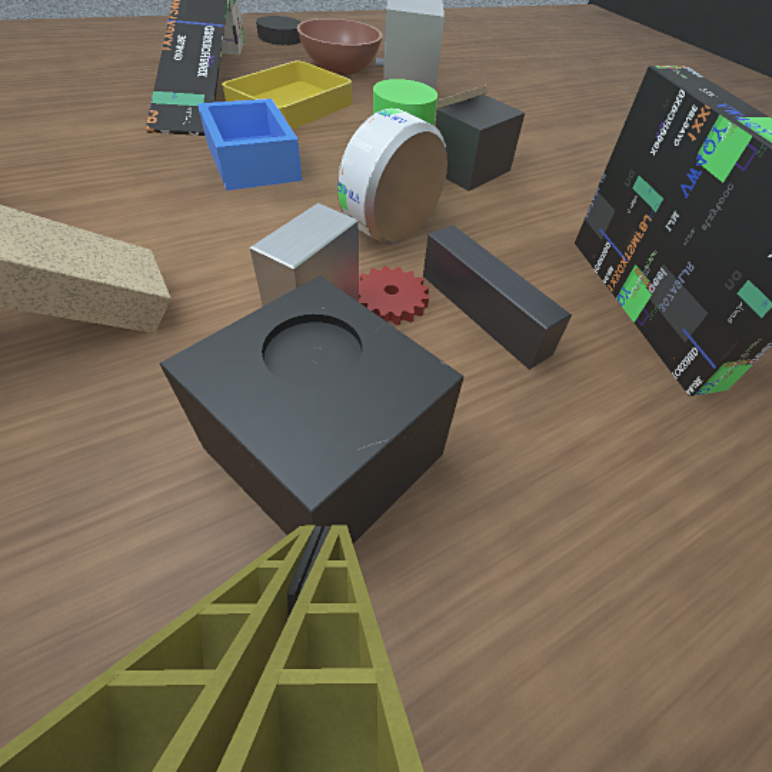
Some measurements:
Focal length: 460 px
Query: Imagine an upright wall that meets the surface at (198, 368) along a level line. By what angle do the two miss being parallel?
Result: 90°
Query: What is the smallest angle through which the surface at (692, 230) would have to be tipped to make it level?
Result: 90°
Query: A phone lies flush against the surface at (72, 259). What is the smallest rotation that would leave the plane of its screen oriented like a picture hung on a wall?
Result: 53°
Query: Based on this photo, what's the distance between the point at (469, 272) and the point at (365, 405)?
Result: 14.7 centimetres
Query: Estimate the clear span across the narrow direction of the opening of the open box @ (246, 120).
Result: 4.9 centimetres
